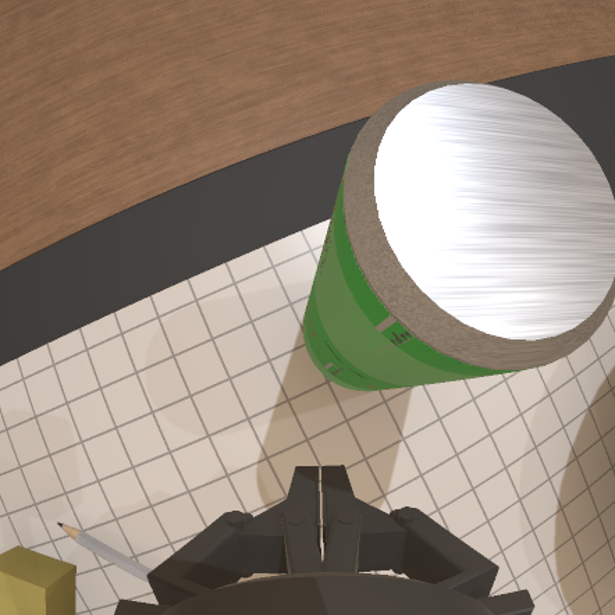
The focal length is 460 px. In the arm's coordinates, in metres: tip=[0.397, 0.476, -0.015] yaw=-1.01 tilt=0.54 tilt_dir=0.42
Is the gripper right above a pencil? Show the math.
Pencil: at (107, 553)
Spot straight below the gripper: (309, 462)
Gap right in the image ≈ -0.087 m
Gap up in the image ≈ -0.042 m
Image right, in the arm's axes = (cos(yaw), sin(yaw)) = (cos(-1.01), sin(-1.01)) = (0.532, -0.847)
Image up, in the arm's axes = (-sin(yaw), cos(yaw)) = (0.847, 0.532)
Move = gap right * image right + gap up * image up = -0.087 * (0.532, -0.847) + (-0.042) * (0.847, 0.532) = (-0.082, 0.051) m
Goal = tip + move = (0.397, 0.476) + (-0.082, 0.051) = (0.315, 0.527) m
Distance to move = sqrt((-0.082)^2 + 0.051^2) = 0.097 m
Lined up (within 0.02 m)? 0.097 >= 0.02, so no
